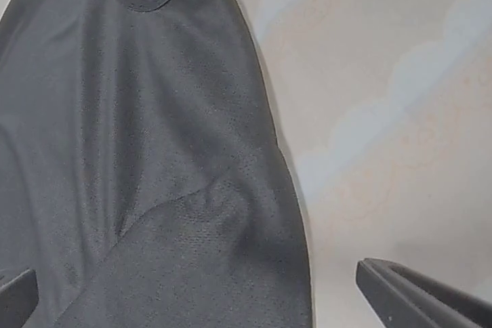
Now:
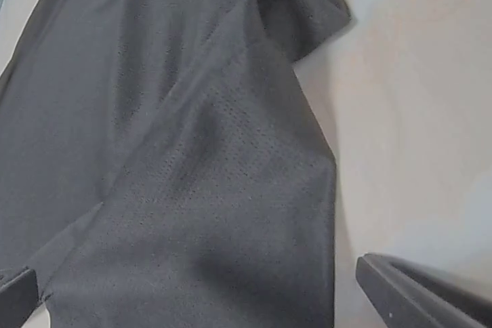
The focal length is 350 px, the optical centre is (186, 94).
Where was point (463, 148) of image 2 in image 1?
[328, 108]
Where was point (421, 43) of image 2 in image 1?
[300, 46]
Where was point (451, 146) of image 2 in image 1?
[320, 108]
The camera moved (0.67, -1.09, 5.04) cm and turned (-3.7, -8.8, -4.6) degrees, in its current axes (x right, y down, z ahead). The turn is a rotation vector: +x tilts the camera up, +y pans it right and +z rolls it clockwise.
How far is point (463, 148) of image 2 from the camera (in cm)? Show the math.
Match in image 1: (328, 108)
Lens distortion: too large to triangulate
Depth by eye ≈ 7.3 cm
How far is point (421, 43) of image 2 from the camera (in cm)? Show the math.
Match in image 1: (300, 46)
Lens distortion: too large to triangulate
Depth by eye ≈ 9.1 cm
